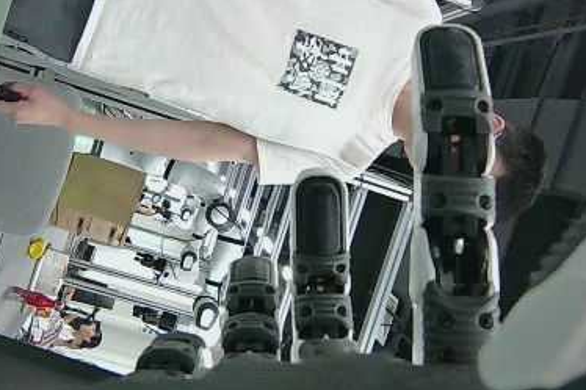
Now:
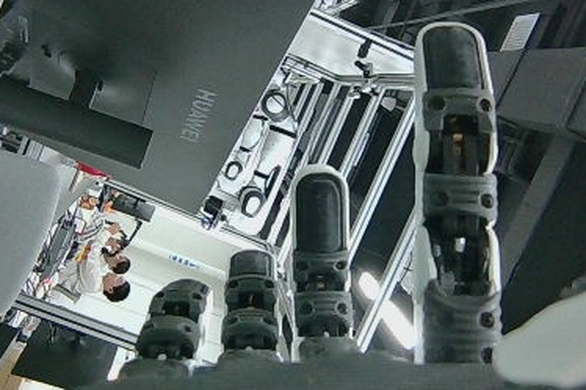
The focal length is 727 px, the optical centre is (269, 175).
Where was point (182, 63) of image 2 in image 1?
out of view
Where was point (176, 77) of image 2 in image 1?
out of view
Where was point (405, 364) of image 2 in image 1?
on the gripper
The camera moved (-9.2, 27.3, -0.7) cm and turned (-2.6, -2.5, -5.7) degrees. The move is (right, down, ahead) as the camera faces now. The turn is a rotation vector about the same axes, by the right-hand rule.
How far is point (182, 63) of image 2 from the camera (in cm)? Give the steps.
Same point in image 1: out of view, so can't triangulate
Estimated depth: about 62.3 cm
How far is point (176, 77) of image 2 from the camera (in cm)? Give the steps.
Same point in image 1: out of view, so can't triangulate
Estimated depth: about 64.3 cm
